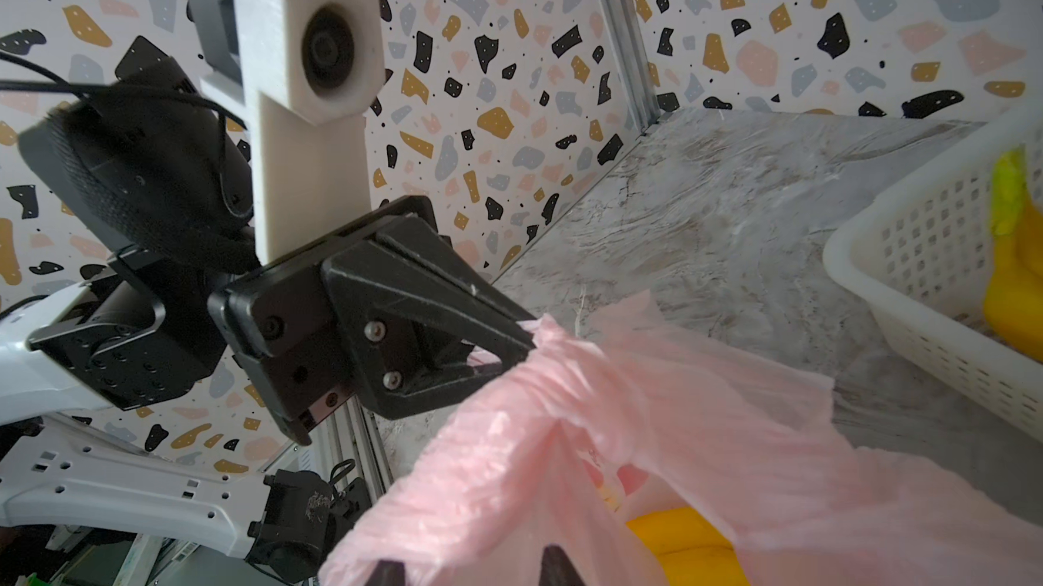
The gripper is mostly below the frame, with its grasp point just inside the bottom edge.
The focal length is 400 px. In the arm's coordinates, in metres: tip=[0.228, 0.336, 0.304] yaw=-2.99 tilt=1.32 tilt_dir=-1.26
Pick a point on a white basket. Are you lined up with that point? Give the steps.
White basket: at (911, 256)
Going straight down, the gripper lands at: (475, 568)
Error right in the picture ≈ 0.243 m
Error up in the picture ≈ 0.219 m
Picture right, in the arm's axes = (cos(yaw), sin(yaw)) = (cos(-2.99), sin(-2.99)) = (-0.989, -0.151)
Picture up, in the arm's axes = (-sin(yaw), cos(yaw)) = (0.151, -0.989)
Move = error right × picture right + error up × picture up = 0.243 × (-0.989, -0.151) + 0.219 × (0.151, -0.989) = (-0.207, -0.253) m
Target = tip + move = (0.228, 0.336) + (-0.207, -0.253) = (0.021, 0.083) m
Length of the move = √((-0.207)² + (-0.253)²) = 0.327 m
Lined up (within 0.02 m)? 0.327 ≥ 0.02, so no
